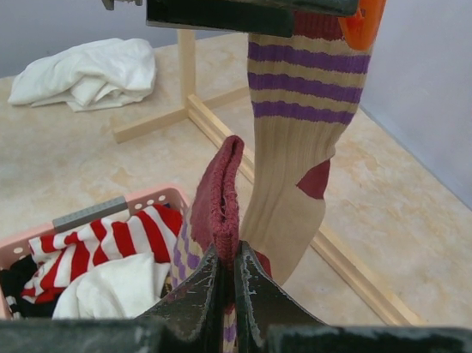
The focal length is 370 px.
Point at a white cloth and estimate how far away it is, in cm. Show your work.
Location: (99, 76)
Edge pixels: (12, 86), (155, 67)
Size in pixels = √((155 − 12)² + (86 − 67)²) = 144 px
Real size ≈ 24.6 cm
Depth = focal length × real size ÷ size in pixels = 370 × 24.6 ÷ 144 = 63.2 cm
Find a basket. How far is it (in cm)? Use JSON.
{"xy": [10, 249], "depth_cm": 38.1}
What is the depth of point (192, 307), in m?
0.08
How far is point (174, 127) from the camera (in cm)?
63.4
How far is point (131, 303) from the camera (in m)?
0.34
